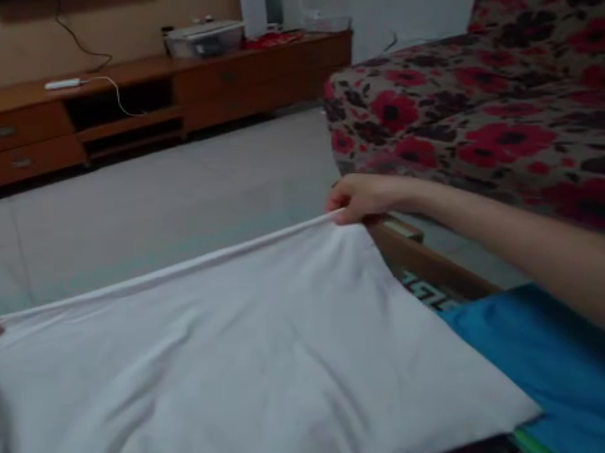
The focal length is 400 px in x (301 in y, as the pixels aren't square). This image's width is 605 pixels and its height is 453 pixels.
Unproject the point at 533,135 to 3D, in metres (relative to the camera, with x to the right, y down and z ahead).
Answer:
(0.443, -0.254, 0.928)

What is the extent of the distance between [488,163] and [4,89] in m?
1.811

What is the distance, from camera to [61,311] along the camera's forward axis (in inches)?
15.82

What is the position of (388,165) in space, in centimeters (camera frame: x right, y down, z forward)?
(21.6, -22.2, 114.4)

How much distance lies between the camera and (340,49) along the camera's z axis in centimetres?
198.7

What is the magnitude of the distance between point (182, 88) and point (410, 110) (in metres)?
1.027

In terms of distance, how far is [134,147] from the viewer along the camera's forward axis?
5.651 ft

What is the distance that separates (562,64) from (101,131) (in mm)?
1543

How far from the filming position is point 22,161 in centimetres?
139.2

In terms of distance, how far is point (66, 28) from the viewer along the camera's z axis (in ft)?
4.692

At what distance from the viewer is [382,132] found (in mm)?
1105

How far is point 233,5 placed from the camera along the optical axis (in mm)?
1943

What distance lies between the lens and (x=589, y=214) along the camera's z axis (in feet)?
3.048

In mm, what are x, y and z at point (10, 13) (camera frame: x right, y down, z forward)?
(-1200, -1179, 1244)

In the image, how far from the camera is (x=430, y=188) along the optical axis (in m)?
0.401

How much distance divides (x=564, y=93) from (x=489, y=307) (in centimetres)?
93.2

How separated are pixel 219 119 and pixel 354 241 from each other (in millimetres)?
1578
